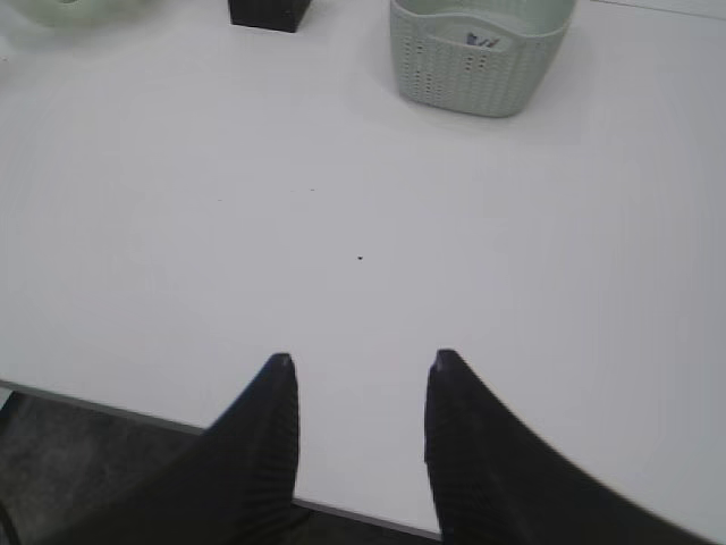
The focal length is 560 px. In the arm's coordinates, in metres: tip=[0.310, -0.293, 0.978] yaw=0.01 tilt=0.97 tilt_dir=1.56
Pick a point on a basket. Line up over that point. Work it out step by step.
Basket: pixel (478, 57)
Spot straight below the gripper: (344, 504)
Gap right in the image ~ 0.109 m
Gap up in the image ~ 0.324 m
Image right, in the arm's axes = (cos(yaw), sin(yaw)) = (cos(0.01), sin(0.01)) = (1.000, 0.010)
Image up, in the arm's axes = (-sin(yaw), cos(yaw)) = (-0.010, 1.000)
Move = gap right * image right + gap up * image up = 0.109 * (1.000, 0.010) + 0.324 * (-0.010, 1.000) = (0.106, 0.325) m
Goal = tip + move = (0.310, -0.293) + (0.106, 0.325) = (0.416, 0.032) m
Length of the move = sqrt(0.106**2 + 0.325**2) = 0.342 m
Lined up before moving (within 0.02 m)? 0.342 >= 0.02, so no
